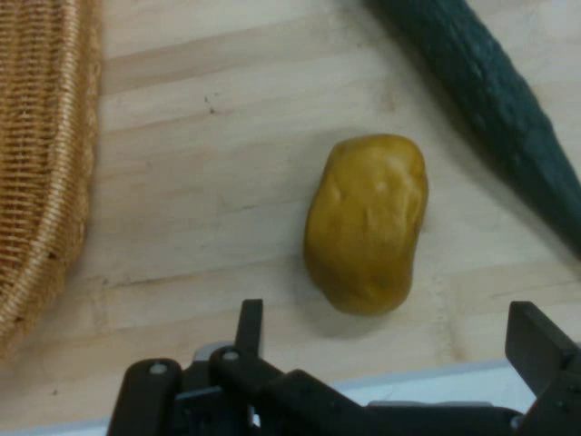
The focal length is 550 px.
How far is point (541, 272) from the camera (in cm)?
28.9
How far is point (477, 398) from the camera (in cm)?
28.4
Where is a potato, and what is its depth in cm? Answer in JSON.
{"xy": [367, 222], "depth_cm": 25.5}
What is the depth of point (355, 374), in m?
0.293
